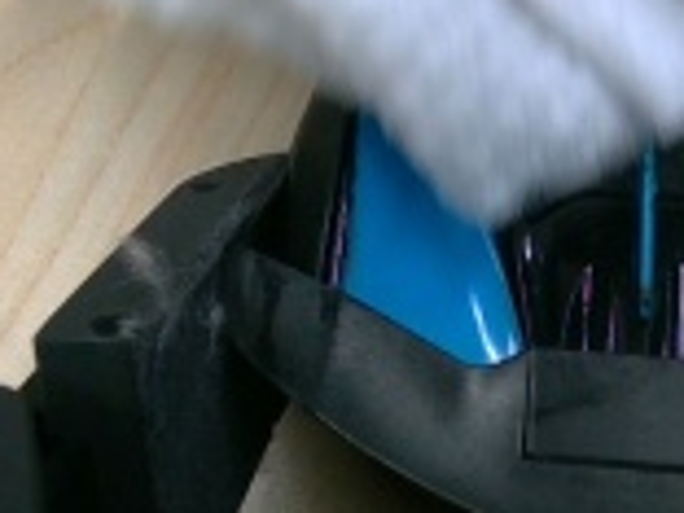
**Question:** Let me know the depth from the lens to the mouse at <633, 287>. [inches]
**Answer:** 2.8 inches

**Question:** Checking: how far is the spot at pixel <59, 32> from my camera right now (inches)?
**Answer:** 5.5 inches

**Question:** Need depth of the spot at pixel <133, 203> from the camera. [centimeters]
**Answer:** 12.6 centimeters

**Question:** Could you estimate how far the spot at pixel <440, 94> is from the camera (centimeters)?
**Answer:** 6.8 centimeters

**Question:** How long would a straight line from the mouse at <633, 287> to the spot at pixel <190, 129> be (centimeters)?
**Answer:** 7.3 centimeters

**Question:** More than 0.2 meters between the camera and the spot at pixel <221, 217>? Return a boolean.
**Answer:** false

